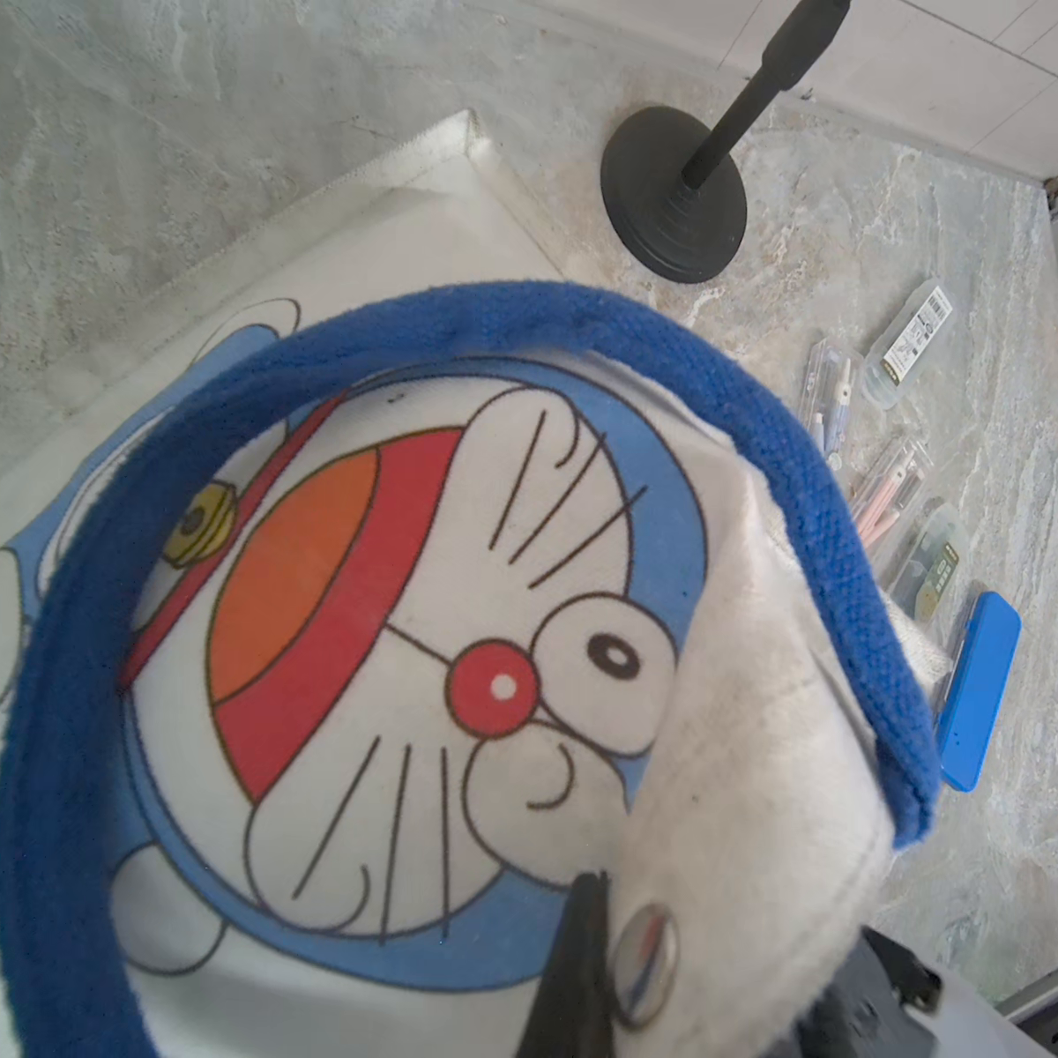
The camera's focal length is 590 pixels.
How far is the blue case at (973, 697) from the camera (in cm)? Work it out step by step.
Real size ≈ 15.5 cm
Opposite edges: (948, 783), (1002, 599)
Apparent size = √((1002 − 948)² + (783 − 599)²) = 192 px
Depth = focal length × real size / apparent size = 590 × 15.5 / 192 = 47.6 cm
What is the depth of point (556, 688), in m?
0.12
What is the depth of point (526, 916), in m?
0.12
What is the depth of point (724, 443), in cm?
12.2
